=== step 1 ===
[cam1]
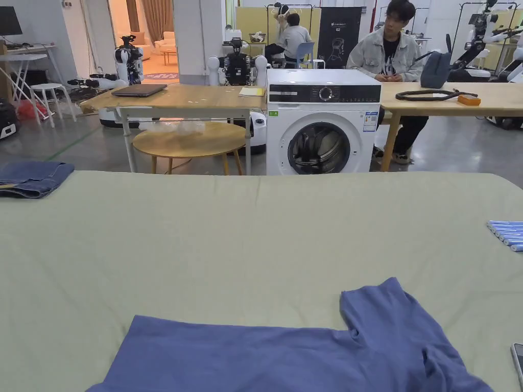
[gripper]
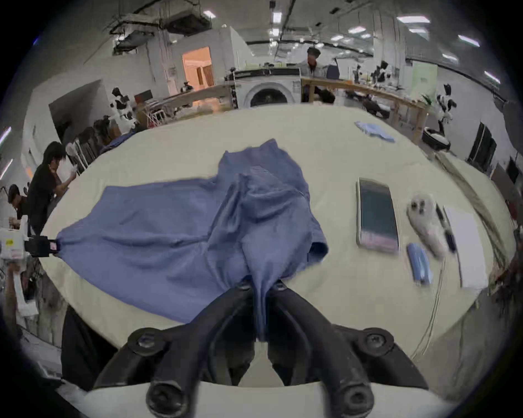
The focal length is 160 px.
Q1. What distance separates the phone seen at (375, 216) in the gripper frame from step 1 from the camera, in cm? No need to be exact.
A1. 23cm

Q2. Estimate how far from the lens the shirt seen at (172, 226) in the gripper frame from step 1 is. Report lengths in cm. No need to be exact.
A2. 25cm

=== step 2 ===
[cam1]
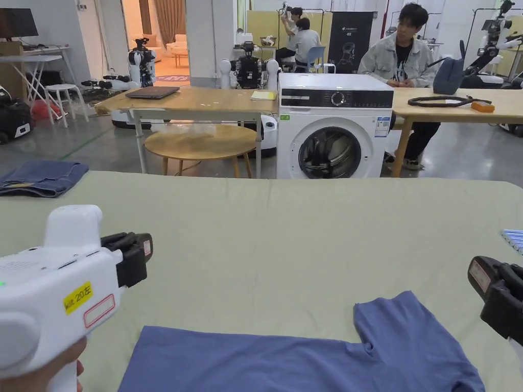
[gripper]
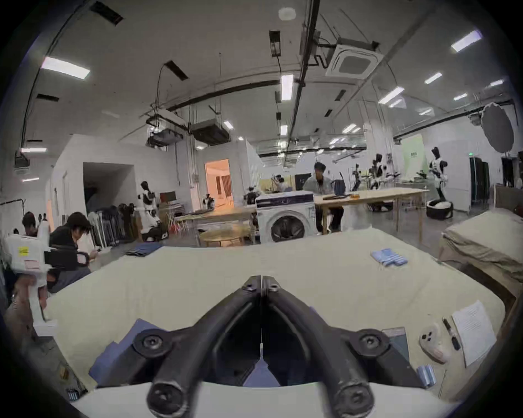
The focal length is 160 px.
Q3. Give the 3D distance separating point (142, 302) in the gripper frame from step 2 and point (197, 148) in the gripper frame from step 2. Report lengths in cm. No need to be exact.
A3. 706cm

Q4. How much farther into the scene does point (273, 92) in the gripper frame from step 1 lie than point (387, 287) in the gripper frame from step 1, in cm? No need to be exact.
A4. 104cm

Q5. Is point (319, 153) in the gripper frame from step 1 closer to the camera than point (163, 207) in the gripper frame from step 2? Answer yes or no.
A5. yes

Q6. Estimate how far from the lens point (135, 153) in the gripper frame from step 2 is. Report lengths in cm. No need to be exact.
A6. 392cm

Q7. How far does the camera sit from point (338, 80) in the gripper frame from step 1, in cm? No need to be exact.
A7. 108cm

